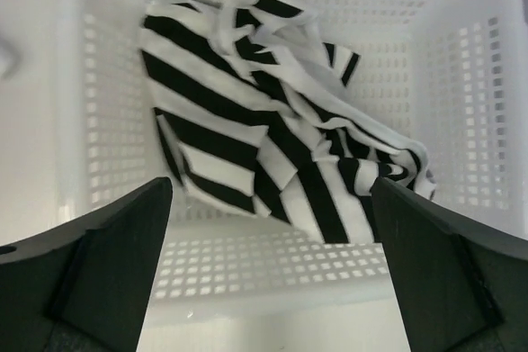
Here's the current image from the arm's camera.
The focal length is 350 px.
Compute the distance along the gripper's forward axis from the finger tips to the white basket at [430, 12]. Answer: Close to 236 millimetres.
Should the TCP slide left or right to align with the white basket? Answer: It's right for the white basket.
